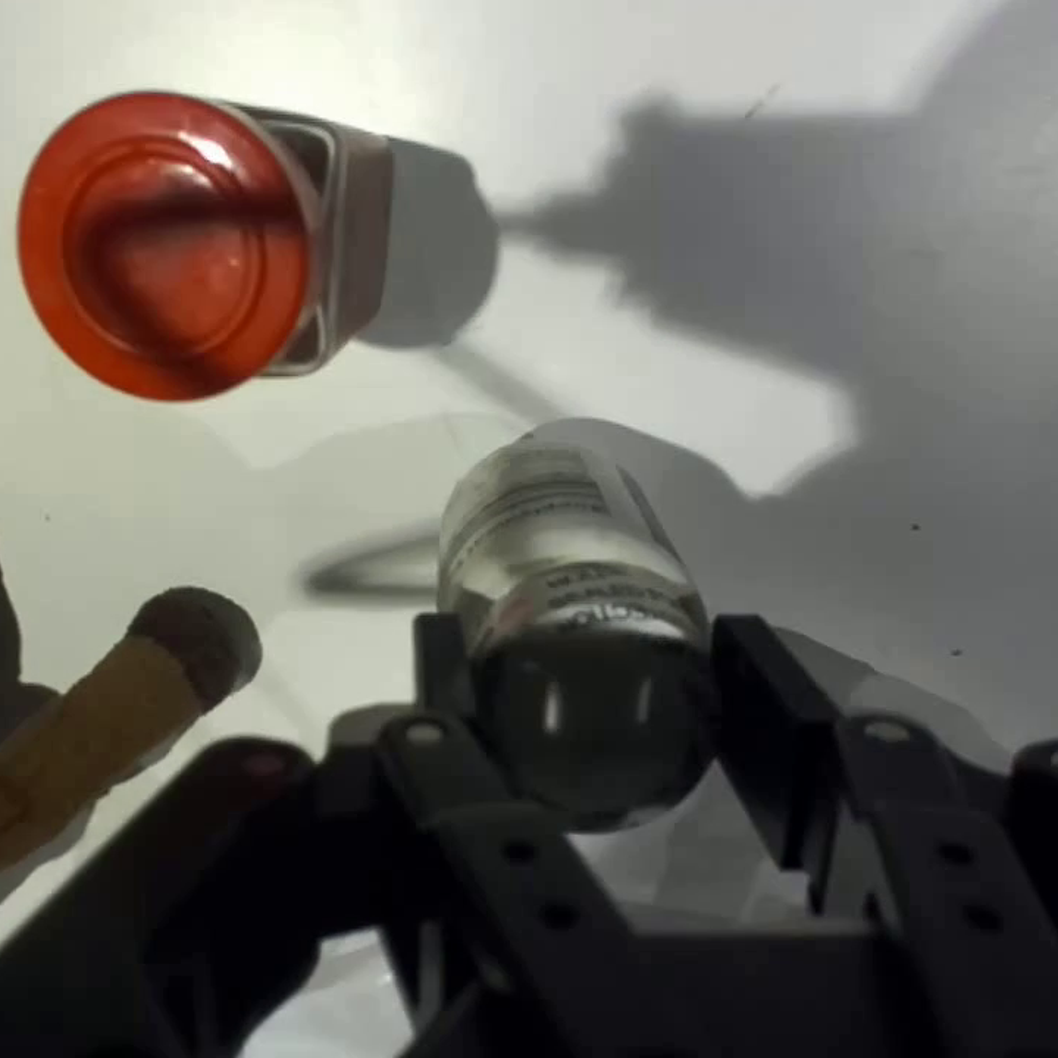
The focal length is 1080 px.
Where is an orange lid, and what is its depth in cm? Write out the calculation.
Location: (166, 200)
Opposite edges: (163, 399), (167, 94)
Size in the image = sqrt((167 - 163)^2 + (399 - 94)^2) = 305 px
Physical size: about 4.3 cm
Distance = focal length * physical size / size in the image = 1080 * 4.3 / 305 = 15.2 cm
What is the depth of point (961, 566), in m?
0.267
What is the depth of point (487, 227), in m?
0.255
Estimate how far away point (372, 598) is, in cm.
28.9
